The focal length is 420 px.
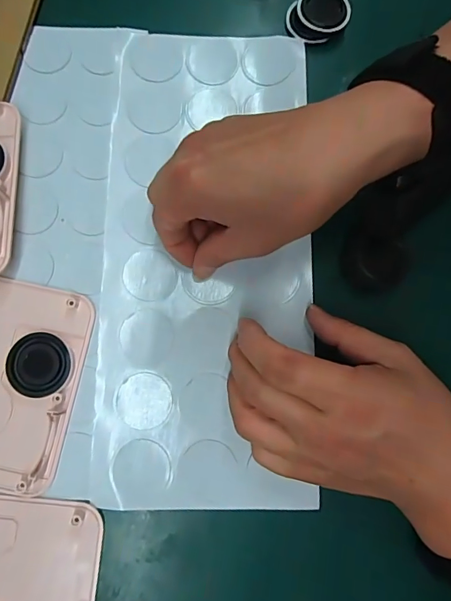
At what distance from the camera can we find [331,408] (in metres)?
0.213

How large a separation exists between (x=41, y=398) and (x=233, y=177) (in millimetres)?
174

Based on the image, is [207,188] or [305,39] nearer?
[207,188]

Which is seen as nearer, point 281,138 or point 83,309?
point 281,138

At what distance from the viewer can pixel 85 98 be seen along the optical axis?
294 millimetres

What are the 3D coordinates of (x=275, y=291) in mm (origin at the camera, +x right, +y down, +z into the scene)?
(34, -6, 288)

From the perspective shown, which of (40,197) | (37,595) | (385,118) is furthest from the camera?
(40,197)

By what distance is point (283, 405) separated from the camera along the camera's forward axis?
22.5cm

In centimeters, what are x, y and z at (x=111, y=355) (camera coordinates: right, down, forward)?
(-7.4, 3.5, 26.6)

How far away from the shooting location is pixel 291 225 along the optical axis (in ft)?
0.720

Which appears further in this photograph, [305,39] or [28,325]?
[305,39]

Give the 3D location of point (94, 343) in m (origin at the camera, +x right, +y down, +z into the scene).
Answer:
(-0.085, 0.028, 0.266)

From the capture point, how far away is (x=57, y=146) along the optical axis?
287 mm

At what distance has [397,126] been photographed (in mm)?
196

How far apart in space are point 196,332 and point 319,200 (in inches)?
4.68

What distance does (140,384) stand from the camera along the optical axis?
0.267 metres

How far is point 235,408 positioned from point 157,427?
2.13 inches

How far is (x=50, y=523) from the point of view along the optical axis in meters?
0.245

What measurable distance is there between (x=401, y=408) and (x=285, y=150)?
5.44 inches

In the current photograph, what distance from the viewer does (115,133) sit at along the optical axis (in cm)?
29.1

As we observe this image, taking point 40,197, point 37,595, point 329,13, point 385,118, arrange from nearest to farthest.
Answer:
point 385,118 < point 37,595 < point 40,197 < point 329,13

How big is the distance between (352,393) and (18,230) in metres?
0.232

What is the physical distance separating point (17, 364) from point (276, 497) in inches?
7.11
